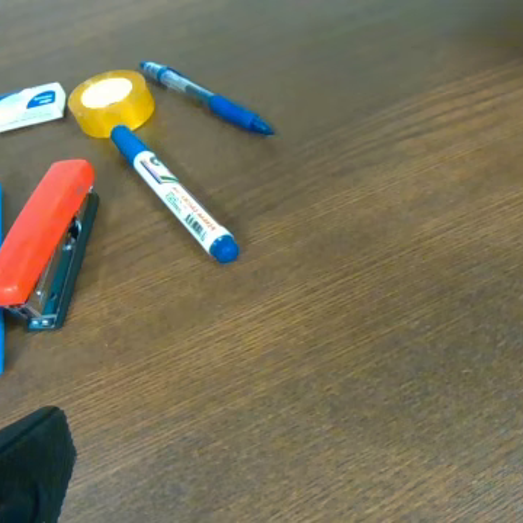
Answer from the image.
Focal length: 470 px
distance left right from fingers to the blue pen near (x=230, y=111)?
5.2 centimeters left.
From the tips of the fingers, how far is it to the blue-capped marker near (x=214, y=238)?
16.7 centimeters.
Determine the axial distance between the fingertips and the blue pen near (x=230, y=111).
25.9 centimeters.
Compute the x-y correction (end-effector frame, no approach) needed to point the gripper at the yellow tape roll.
13.4 centimeters left, 3.0 centimeters up.
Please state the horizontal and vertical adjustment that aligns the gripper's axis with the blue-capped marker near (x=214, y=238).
4.8 centimeters left, 2.6 centimeters down.
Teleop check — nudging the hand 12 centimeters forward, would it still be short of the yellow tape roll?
Yes.
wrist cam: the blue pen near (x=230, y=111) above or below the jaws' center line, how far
2.4 centimeters up.
